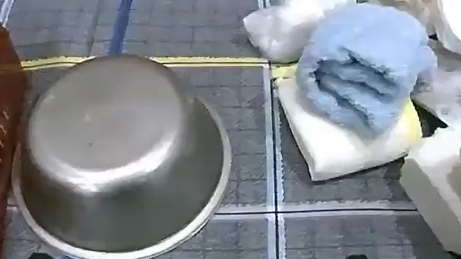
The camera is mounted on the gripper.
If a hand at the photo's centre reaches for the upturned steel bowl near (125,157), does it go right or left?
left

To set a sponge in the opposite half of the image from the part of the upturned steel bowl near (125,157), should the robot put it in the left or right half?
right

